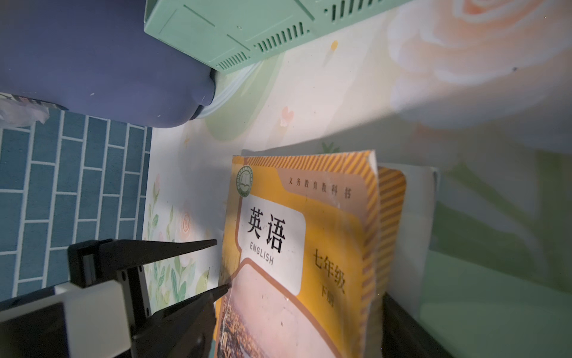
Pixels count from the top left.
<question>How far does the arm still need to advance before the fingertips are even with the mint green file organiser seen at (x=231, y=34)? [mm]</question>
<answer>~145 mm</answer>
<question>If I want the fingers aimed exactly at the mint green file organiser, how do I shift them without going forward? [mm]</question>
<answer>left by 50 mm, up by 118 mm</answer>
